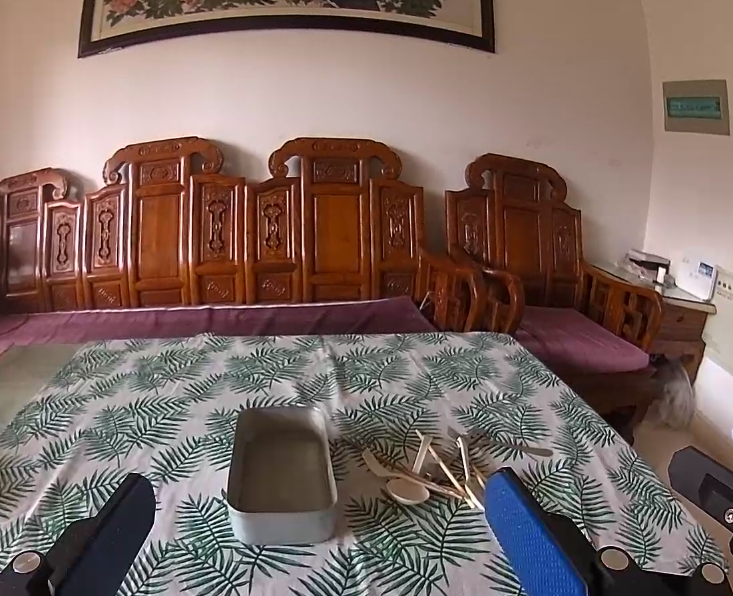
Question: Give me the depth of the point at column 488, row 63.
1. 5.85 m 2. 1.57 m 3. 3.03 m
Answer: 2

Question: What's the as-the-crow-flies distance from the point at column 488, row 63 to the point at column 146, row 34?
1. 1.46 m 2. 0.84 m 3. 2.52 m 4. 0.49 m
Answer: 1

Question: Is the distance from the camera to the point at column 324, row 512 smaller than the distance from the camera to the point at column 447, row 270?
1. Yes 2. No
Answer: 1

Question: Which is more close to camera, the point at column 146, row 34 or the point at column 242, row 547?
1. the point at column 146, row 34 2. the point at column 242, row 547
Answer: 2

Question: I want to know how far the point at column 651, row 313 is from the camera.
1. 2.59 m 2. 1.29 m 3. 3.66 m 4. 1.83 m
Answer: 2

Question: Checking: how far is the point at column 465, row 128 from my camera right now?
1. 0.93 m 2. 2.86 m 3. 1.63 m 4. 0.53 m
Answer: 3

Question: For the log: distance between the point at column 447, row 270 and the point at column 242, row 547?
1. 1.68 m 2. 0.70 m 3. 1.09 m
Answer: 3

